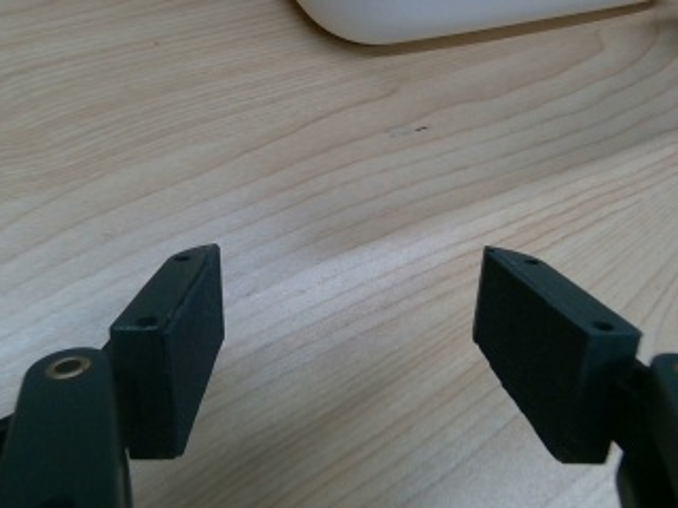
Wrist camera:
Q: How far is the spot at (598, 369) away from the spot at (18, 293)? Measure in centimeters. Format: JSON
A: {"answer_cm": 12.8}
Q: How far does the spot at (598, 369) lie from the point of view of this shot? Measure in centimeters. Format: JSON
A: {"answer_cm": 7.2}
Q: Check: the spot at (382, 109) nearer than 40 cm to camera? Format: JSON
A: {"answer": true}
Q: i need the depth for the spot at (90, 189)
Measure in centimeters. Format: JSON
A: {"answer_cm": 13.1}
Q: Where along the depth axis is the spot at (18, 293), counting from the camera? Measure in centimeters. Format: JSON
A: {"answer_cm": 11.2}
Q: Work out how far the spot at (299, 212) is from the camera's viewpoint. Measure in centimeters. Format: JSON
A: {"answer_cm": 14.6}
